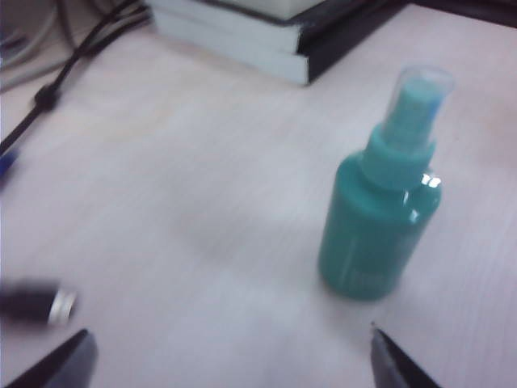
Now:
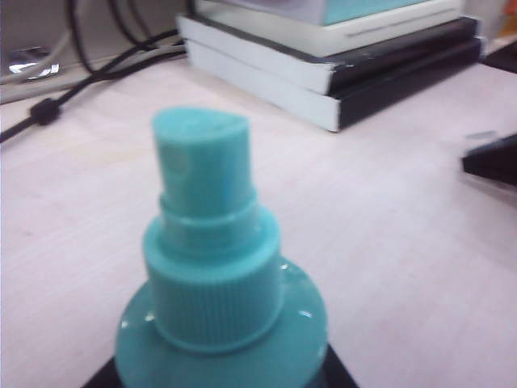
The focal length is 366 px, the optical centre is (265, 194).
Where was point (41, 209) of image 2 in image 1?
[91, 184]
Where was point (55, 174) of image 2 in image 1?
[85, 153]
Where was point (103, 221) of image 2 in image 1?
[147, 186]
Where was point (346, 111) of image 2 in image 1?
[312, 66]
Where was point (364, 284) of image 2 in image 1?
hidden
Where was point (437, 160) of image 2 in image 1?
[390, 99]
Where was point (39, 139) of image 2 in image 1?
[53, 124]
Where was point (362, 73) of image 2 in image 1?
[322, 29]
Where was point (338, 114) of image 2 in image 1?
[307, 70]
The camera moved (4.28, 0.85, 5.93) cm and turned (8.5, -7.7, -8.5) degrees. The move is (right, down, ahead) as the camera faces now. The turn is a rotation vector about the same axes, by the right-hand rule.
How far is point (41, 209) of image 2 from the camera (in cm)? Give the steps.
Same point in image 1: (91, 184)
Lens distortion: small
Corrected for the turn = (91, 184) rotated by (-8.5, 7.7, 8.5) degrees = (147, 217)
Shift in x = 147 - 41 = 106 px
Pixels from centre = 147 - 265 = -118 px
Depth = (focal length * move right - pixels from centre * move ahead) / shift = (366 * 4.28 - (-118) * 5.93) / 106 = (1566.48 - (-699.74)) / 106 = 2266.22 / 106 = 21.4 cm
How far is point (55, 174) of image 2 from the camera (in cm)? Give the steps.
Same point in image 1: (85, 153)
Lens distortion: small
Corrected for the turn = (85, 153) rotated by (-8.5, 7.7, 8.5) degrees = (147, 187)
Shift in x = 147 - 55 = 92 px
Pixels from centre = 147 - 265 = -118 px
Depth = (focal length * move right - pixels from centre * move ahead) / shift = (366 * 4.28 - (-118) * 5.93) / 92 = (1566.48 - (-699.74)) / 92 = 2266.22 / 92 = 24.6 cm
